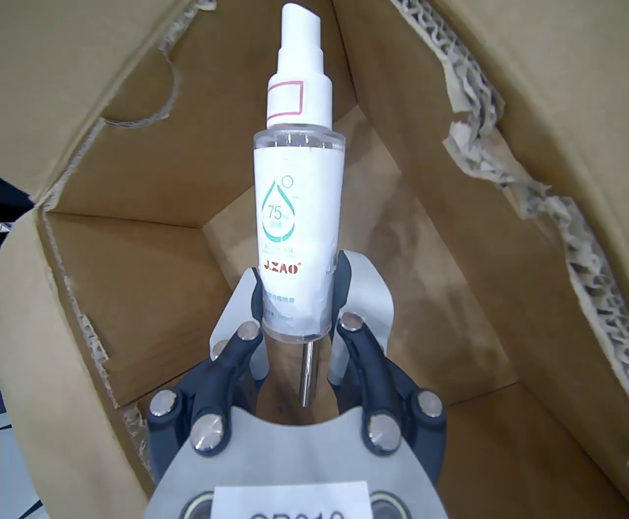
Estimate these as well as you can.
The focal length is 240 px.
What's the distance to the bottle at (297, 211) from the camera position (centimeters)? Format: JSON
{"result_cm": 9.5}
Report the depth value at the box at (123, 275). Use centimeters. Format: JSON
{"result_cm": 18.6}
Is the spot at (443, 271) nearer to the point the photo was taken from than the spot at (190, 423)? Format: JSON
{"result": false}
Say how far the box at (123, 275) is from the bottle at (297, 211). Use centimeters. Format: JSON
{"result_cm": 17.1}
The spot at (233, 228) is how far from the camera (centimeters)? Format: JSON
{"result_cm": 28.7}
